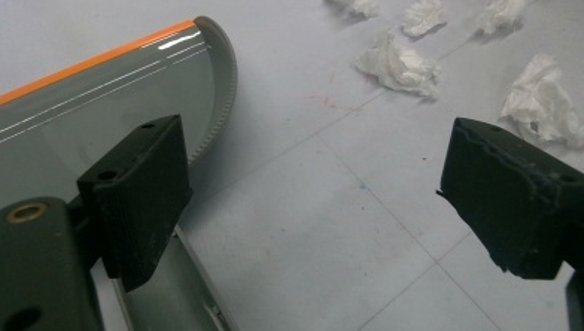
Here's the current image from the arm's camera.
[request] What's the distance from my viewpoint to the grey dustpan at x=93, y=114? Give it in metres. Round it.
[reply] 0.20
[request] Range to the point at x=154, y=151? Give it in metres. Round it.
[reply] 0.08
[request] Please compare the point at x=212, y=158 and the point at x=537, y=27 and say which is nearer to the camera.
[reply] point at x=212, y=158
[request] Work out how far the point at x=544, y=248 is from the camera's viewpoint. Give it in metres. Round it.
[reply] 0.07
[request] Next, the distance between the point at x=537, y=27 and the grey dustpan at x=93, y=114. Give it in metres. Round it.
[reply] 0.31
